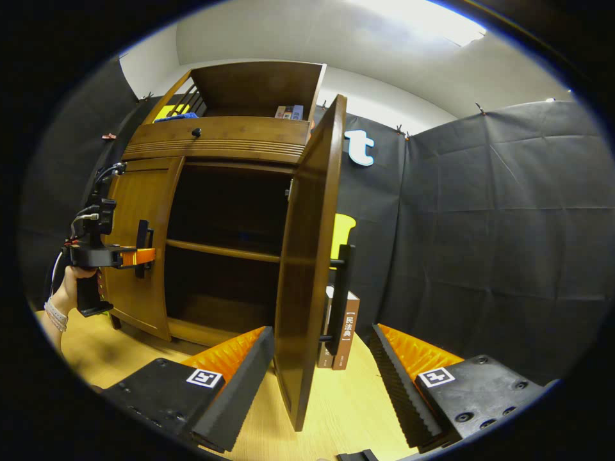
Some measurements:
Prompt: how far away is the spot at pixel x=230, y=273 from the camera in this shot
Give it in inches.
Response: 29.7

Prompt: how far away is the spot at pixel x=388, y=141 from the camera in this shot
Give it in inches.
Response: 45.9

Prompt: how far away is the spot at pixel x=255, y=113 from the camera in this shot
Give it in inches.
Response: 34.3

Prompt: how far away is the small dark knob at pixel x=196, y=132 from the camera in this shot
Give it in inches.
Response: 16.3

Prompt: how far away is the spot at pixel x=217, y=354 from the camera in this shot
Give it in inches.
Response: 3.7

